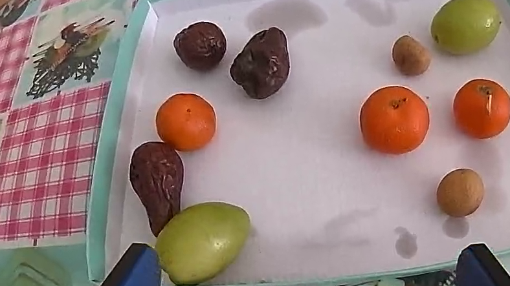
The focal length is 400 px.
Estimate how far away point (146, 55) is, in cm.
28.7
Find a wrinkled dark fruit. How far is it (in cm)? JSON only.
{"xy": [262, 64], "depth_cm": 23.3}
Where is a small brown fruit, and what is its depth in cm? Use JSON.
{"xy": [460, 192], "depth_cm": 19.5}
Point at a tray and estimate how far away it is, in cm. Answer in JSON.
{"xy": [334, 207], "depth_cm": 21.8}
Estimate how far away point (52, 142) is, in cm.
26.3
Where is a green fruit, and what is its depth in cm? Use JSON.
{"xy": [467, 23], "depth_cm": 23.6}
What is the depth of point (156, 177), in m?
0.20
